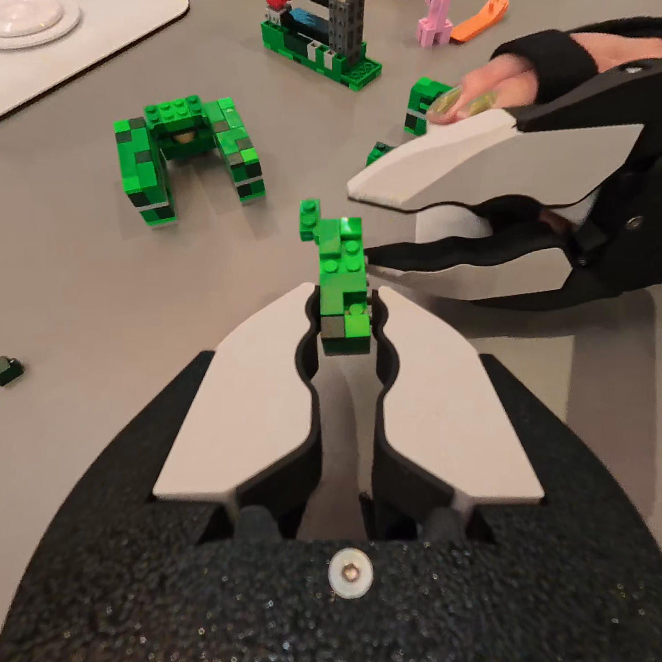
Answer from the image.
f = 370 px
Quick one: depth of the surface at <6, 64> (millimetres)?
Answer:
Approx. 277 mm.
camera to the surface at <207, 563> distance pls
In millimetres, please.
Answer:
Approx. 53 mm.
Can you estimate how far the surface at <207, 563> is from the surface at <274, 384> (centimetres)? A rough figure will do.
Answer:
Approx. 4 cm.
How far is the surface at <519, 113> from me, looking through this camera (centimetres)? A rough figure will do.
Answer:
Approx. 11 cm.
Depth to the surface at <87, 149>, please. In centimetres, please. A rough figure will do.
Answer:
Approx. 24 cm.
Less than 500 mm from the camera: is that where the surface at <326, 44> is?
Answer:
Yes.
